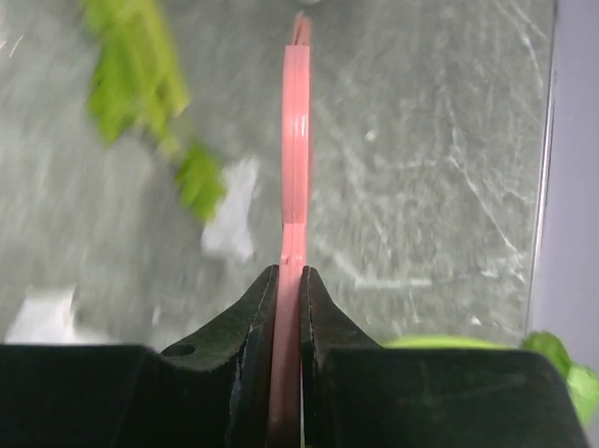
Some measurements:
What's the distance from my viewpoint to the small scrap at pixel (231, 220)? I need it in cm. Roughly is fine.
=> 34
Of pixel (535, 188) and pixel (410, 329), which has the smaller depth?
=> pixel (410, 329)
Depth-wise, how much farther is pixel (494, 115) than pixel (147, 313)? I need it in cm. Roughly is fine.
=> 19
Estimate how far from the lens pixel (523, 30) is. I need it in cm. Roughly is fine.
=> 52
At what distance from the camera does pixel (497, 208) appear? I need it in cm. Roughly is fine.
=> 49
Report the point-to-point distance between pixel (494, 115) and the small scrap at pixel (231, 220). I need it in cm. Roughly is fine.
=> 36
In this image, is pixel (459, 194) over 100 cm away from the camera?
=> no
